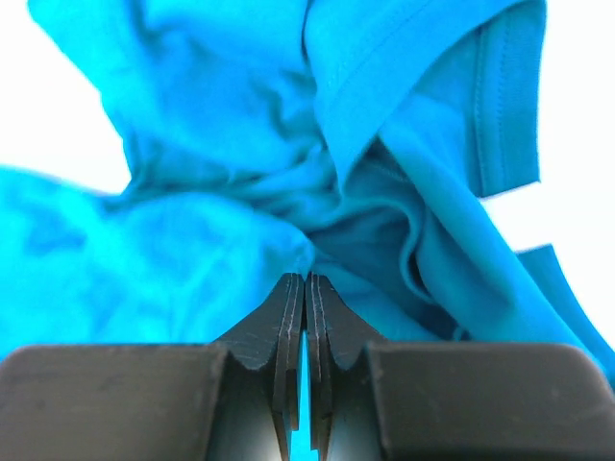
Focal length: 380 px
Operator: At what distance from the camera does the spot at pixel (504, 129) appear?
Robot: 0.127 metres
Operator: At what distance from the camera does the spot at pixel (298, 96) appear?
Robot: 0.134 metres
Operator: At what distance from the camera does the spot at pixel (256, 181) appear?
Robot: 0.145 metres
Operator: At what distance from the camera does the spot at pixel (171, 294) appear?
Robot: 0.158 metres
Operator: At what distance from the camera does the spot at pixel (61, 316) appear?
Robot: 0.170 metres
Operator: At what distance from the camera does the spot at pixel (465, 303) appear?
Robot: 0.126 metres
